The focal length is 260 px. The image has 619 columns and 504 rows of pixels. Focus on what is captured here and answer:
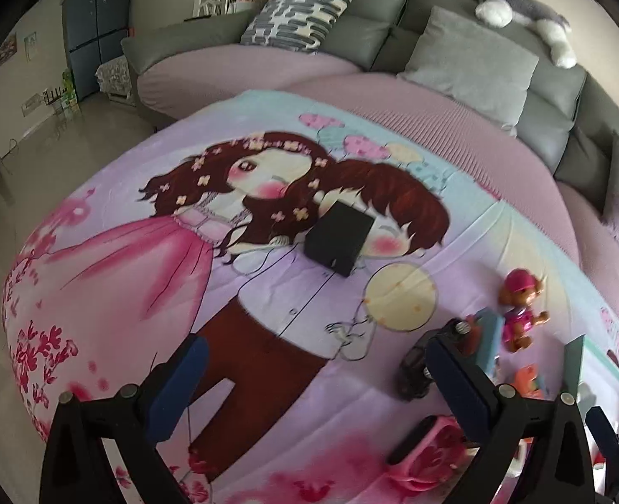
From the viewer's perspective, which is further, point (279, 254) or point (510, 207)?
point (510, 207)

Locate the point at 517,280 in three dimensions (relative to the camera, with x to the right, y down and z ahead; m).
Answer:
(0.197, 0.024, 0.184)

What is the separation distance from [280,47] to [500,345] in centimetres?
107.3

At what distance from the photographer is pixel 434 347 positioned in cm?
9.7

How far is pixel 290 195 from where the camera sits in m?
0.24

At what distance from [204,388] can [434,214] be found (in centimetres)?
26.6

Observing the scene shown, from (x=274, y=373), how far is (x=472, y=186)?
0.35m

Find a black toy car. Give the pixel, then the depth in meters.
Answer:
(415, 371), 0.137 meters

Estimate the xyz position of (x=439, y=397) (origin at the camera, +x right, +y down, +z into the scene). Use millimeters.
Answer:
(96, 106, 149)

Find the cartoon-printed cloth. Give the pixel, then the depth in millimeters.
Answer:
(158, 268), 182 millimeters

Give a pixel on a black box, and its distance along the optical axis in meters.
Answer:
(340, 239), 0.193 meters

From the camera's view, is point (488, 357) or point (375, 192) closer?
point (488, 357)

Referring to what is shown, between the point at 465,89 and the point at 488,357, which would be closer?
the point at 488,357

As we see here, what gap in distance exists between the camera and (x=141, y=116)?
2.958ft

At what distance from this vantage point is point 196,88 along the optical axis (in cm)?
60.2

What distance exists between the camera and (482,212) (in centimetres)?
27.2

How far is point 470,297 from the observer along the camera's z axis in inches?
7.84

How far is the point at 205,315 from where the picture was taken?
0.17 m

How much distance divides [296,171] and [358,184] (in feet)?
0.22

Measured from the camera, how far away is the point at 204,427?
0.406 ft
